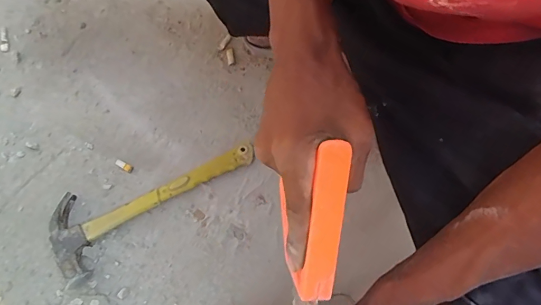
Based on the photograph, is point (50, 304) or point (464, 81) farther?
point (50, 304)

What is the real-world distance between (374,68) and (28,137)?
489 millimetres

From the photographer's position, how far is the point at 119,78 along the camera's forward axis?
594mm

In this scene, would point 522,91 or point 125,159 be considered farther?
point 125,159

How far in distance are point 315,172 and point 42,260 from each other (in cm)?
42.7

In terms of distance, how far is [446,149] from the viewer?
324 millimetres

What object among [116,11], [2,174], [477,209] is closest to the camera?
[477,209]

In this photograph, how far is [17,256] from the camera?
1.673 ft

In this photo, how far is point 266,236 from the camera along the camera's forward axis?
0.531 meters

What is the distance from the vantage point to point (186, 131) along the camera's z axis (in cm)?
57.4

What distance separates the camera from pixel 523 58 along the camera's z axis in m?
0.305

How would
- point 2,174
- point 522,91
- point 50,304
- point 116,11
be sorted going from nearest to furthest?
1. point 522,91
2. point 50,304
3. point 2,174
4. point 116,11

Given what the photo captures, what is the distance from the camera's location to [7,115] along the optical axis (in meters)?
0.571

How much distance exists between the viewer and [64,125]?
570 millimetres

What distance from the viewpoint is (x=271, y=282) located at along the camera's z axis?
1.664 feet

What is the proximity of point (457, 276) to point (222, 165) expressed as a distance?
34.7cm

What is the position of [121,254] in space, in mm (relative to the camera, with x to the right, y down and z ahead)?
(-196, 133, 515)

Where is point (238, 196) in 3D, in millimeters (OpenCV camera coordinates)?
(-45, 62, 548)

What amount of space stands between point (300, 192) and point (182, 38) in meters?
0.439

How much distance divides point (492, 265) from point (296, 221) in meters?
0.129

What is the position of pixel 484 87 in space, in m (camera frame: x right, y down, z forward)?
(0.170, -0.051, 0.312)

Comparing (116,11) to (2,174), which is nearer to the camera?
(2,174)

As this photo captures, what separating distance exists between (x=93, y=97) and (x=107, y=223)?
0.199 metres
